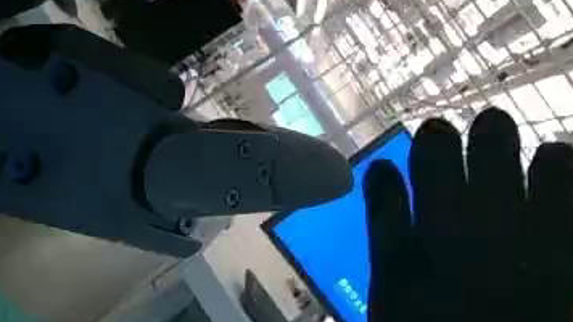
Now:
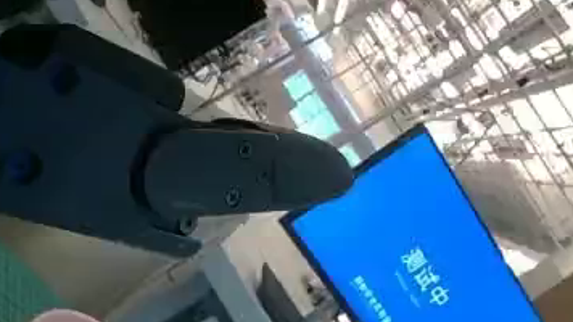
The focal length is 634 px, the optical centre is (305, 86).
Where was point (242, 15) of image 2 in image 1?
[218, 19]
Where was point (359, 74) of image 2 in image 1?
[341, 75]
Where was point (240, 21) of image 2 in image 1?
[219, 25]
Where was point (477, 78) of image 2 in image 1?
[457, 74]
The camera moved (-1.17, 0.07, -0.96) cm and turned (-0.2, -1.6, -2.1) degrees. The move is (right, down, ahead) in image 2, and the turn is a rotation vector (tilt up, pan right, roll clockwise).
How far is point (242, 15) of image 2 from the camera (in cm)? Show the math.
In image 1: (218, 19)
Lens distortion: small
Corrected for the turn = (218, 19) rotated by (0.2, 1.6, 2.1) degrees = (238, 14)
Shift in x = 238 - 242 = -4 px, too small to triangulate
Depth ≈ 190.5 cm
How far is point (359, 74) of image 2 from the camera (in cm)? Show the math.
In image 1: (341, 75)
Lens distortion: small
Corrected for the turn = (341, 75) rotated by (0.2, 1.6, 2.1) degrees = (359, 74)
Shift in x = 359 - 359 = 0 px, too small to triangulate
Depth ≈ 556.2 cm
